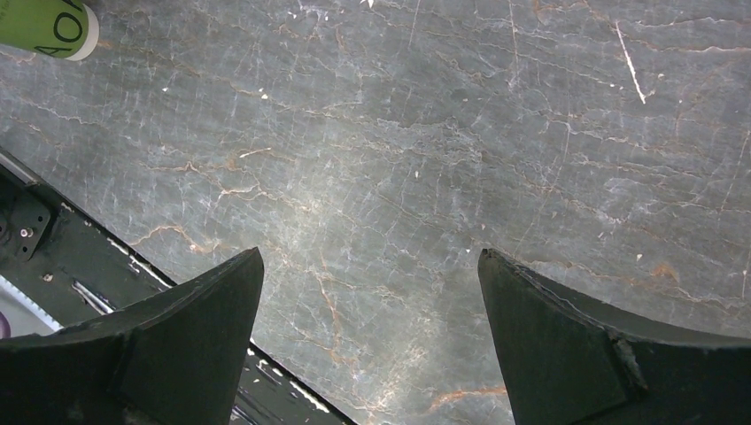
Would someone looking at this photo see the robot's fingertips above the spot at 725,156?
no
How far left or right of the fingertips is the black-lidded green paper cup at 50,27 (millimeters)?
304 millimeters to the left
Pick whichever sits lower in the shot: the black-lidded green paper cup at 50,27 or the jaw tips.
the jaw tips
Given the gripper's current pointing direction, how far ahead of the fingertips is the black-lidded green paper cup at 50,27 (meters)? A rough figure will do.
approx. 0.28 meters
